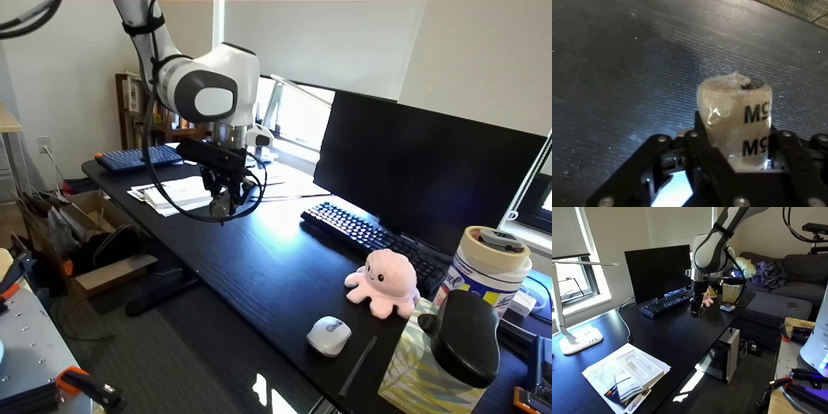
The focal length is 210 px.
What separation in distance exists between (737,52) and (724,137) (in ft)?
0.523

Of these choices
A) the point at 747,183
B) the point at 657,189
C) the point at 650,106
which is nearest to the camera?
the point at 747,183

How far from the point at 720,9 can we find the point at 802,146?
0.605ft

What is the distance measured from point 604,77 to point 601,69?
0.010 meters

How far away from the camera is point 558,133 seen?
11.42 inches

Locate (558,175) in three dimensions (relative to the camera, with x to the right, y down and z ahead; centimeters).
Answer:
(-20.1, 11.0, 32.3)

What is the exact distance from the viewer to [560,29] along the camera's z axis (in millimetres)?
233

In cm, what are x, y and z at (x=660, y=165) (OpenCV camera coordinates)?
(-1.5, 3.2, 10.9)

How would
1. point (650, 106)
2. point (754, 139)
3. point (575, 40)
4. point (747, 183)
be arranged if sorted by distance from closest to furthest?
1. point (747, 183)
2. point (754, 139)
3. point (575, 40)
4. point (650, 106)

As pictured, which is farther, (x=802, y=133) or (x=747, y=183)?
(x=802, y=133)

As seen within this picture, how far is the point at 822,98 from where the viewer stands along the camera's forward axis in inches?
12.03

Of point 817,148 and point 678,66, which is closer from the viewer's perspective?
point 817,148

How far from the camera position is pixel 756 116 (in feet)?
0.434

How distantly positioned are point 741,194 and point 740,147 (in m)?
0.065

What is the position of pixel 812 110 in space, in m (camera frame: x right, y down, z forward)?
(0.183, 0.011, 0.314)

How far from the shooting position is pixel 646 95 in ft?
0.914

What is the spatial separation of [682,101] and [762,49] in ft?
0.401

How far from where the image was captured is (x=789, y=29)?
0.843ft

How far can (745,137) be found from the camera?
5.30 inches

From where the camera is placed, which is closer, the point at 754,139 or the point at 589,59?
the point at 754,139

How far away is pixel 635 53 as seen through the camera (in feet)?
0.829

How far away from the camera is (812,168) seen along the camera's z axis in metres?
0.090

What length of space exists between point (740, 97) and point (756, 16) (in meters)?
0.161
